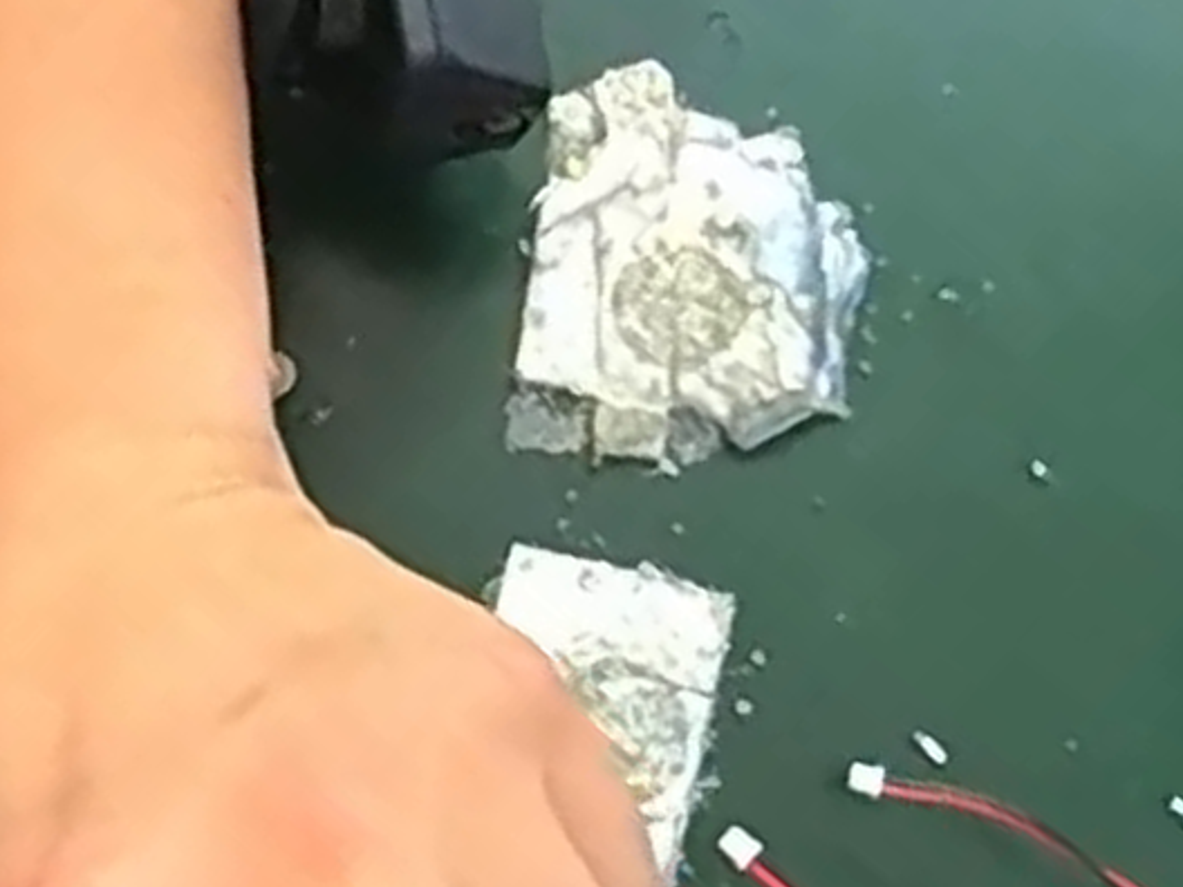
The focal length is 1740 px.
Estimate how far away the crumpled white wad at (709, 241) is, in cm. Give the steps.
Opposite edges: (660, 66), (660, 472)
Physical size: about 6.6 cm
Size in the image = 472 - 66 = 406 px
Distance from the camera = focal length * physical size / size in the image = 1740 * 6.6 / 406 = 28.3 cm
